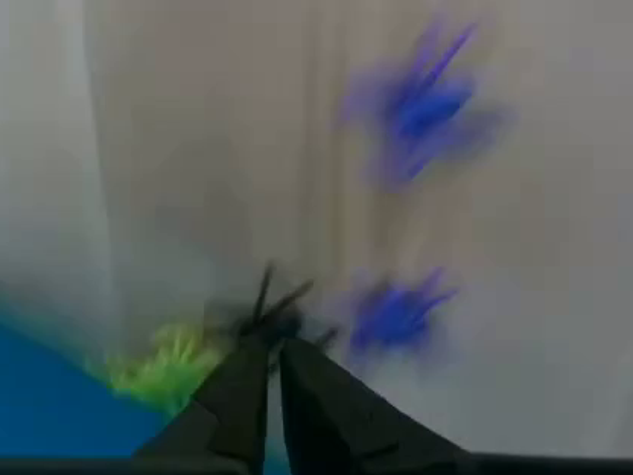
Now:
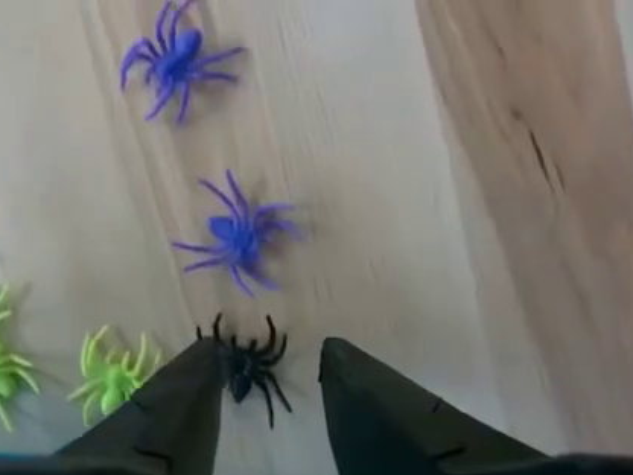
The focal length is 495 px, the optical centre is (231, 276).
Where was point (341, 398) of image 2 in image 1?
on the gripper
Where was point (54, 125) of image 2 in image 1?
[225, 137]
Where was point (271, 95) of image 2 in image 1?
[513, 182]
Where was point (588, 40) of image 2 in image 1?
out of view
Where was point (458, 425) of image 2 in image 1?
on the gripper
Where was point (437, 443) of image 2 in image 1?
on the gripper
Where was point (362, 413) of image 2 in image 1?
on the gripper
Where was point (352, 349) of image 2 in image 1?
on the gripper
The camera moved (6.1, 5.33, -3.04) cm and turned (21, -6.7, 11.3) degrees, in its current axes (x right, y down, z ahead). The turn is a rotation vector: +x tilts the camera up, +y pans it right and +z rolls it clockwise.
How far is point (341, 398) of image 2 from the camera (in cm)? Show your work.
Match in image 1: it moves with the camera, so can't triangulate
Depth by eye ≈ 9.1 cm
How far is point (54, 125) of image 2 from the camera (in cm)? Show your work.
Match in image 1: (225, 137)
Lens distortion: small
Corrected for the turn = (225, 137) rotated by (-21, 6.7, -11.3) degrees = (274, 319)
Parallax in x = 274 - 54 = 220 px
Pixels from centre = 274 - 231 = 43 px
Depth = (focal length * move right - pixels from centre * move ahead) / parallax = (495 * 6.1 - 43 * (-3.04)) / 220 = (3019.5 - (-130.72)) / 220 = 3150.22 / 220 = 14.3 cm
